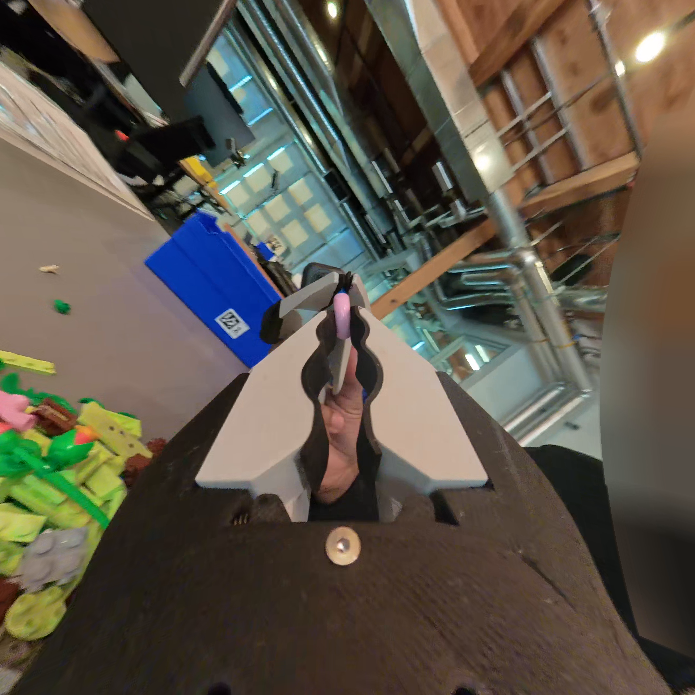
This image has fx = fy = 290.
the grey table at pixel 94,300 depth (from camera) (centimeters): 24.9
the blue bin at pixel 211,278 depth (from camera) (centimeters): 41.3
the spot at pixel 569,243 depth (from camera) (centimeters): 298.2
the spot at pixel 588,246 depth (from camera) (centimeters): 278.9
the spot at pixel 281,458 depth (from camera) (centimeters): 6.8
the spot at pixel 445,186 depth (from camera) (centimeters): 281.8
